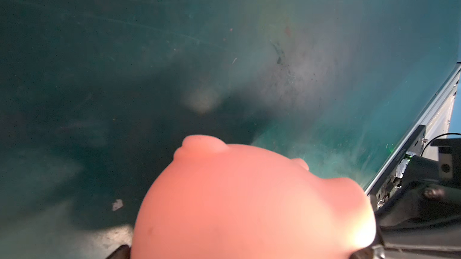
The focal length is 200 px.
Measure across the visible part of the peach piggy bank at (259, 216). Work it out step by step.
Physical span ≈ 10.1 cm
Edge pixels: (137, 216), (373, 216)
Span in pixels = 373 − 137 = 236 px
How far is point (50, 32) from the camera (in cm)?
8.6
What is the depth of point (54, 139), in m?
0.095
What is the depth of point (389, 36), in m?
0.248
